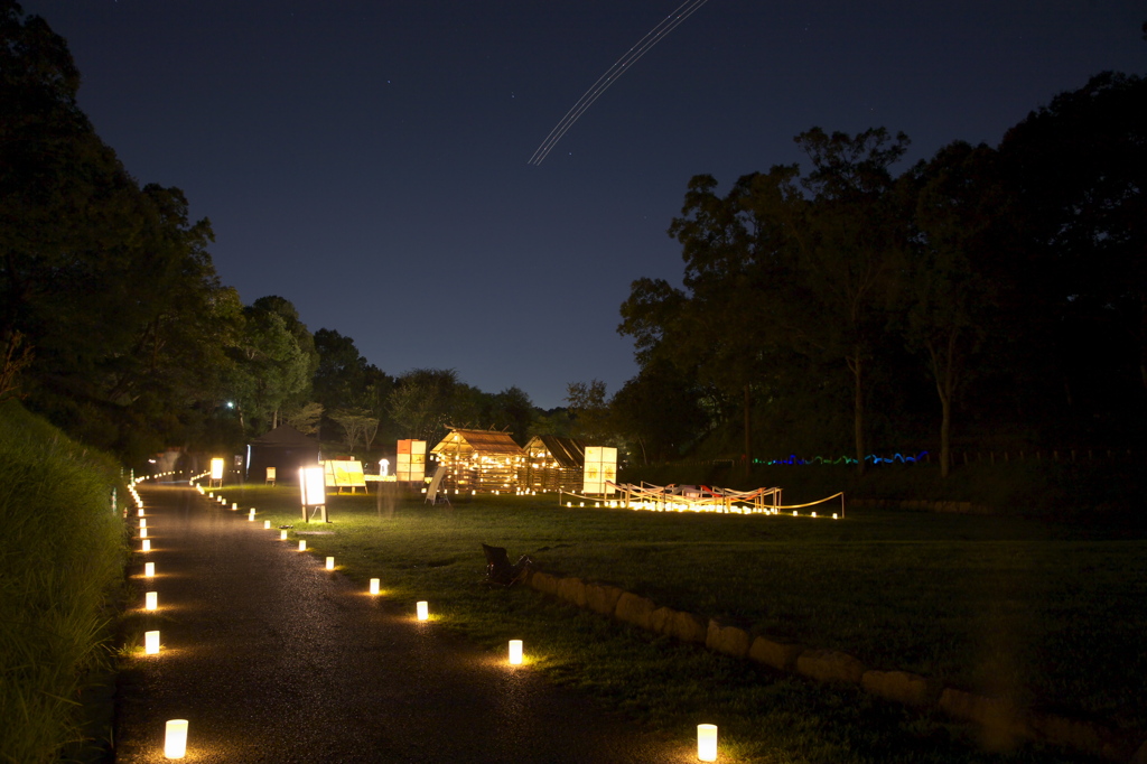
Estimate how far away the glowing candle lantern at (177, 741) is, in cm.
403.1
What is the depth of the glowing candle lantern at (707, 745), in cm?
397.3
